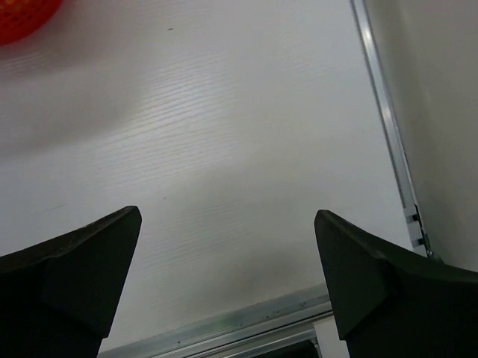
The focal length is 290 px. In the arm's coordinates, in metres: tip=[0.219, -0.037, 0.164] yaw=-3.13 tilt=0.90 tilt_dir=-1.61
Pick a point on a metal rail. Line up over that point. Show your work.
Metal rail: pixel (389, 142)
Going straight down, the gripper lands at: (223, 200)
Error right in the image ~ 0.190 m
Error up in the image ~ 0.067 m
Image right, in the arm's axes = (cos(yaw), sin(yaw)) = (cos(-3.13), sin(-3.13)) = (-1.000, -0.012)
Image up, in the arm's axes = (-sin(yaw), cos(yaw)) = (0.012, -1.000)
Move = error right * image right + error up * image up = 0.190 * (-1.000, -0.012) + 0.067 * (0.012, -1.000) = (-0.189, -0.069) m
New position = tip + move = (0.219, -0.037) + (-0.189, -0.069) = (0.030, -0.106) m
Distance to move = sqrt((-0.189)**2 + (-0.069)**2) = 0.201 m
Lined up before the move (within 0.02 m)? 0.201 >= 0.02, so no
